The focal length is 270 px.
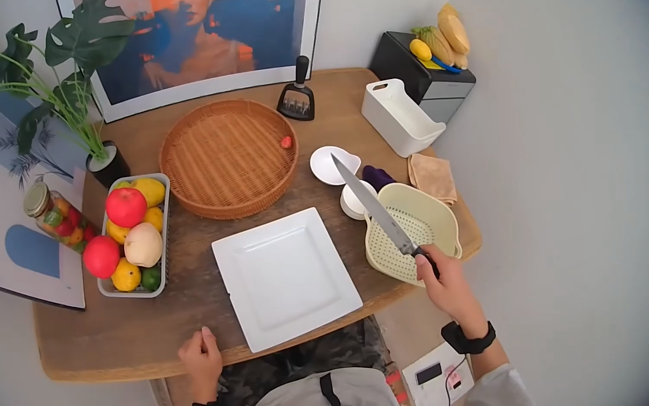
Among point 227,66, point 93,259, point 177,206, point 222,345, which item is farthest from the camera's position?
point 227,66

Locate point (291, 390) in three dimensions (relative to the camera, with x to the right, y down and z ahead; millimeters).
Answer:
(-58, 397, 458)

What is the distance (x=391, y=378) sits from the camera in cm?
93.3

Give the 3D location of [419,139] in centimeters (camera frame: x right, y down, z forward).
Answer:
(25.6, -16.6, 66.2)

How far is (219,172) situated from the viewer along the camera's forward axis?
59.7 centimetres

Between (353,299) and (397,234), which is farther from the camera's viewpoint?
(353,299)

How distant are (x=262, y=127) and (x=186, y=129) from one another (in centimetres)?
21.5

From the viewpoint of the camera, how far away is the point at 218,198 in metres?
0.571

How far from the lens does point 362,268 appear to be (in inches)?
22.32

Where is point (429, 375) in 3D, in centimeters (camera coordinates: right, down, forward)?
(54.3, 85.0, 104.1)

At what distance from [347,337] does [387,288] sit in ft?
0.508

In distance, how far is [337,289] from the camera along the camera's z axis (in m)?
0.514

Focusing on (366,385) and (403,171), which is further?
(403,171)

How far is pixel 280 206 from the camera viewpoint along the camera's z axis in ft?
1.974

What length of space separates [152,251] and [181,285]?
129 millimetres

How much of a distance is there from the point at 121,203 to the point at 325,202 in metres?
0.437

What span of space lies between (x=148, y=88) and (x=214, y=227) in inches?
18.56

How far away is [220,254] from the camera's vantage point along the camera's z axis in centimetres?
49.8

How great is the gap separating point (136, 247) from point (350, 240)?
0.437 m

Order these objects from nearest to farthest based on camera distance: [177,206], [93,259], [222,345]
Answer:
[93,259] < [222,345] < [177,206]

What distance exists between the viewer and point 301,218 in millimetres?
572

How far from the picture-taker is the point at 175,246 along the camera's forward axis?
0.501 meters

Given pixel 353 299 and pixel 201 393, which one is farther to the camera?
pixel 353 299
